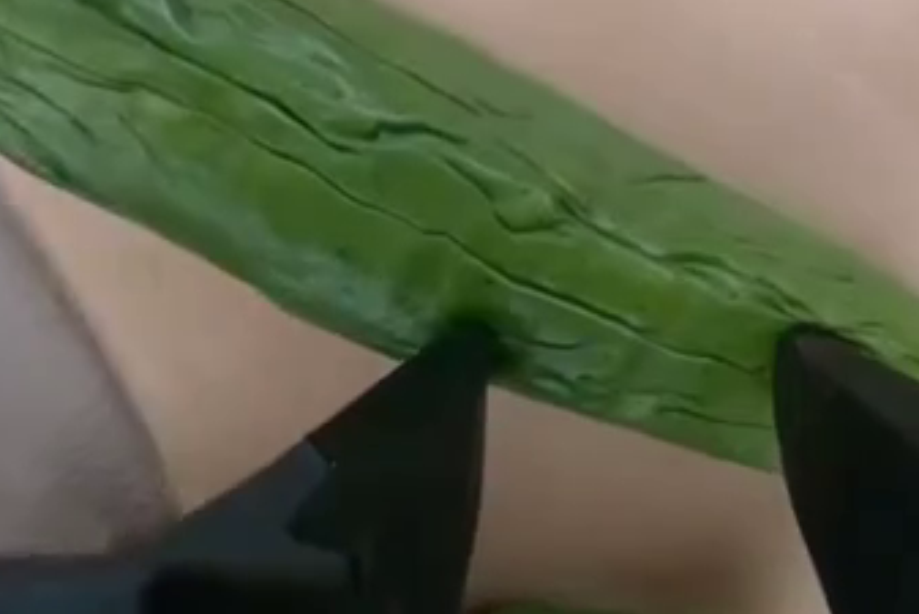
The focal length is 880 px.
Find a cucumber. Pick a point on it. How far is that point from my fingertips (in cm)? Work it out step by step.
Where the fingertips would meet: at (642, 366), depth ~ 10.9 cm
Cucumber: at (364, 135), depth ~ 9.7 cm
Ahead = object depth - fingertip depth = 9.7 - 10.9 = -1.2 cm
Right of the fingertips ~ -3.2 cm
Down from the fingertips ~ -2.7 cm
Straight-line distance = sqrt(ahead**2 + right**2 + down**2) = sqrt((-1.2)**2 + (-3.2)**2 + (-2.7)**2) = 4.4 cm
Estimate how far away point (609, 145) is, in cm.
10.7
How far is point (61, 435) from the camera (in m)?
0.137
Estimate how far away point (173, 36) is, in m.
0.093
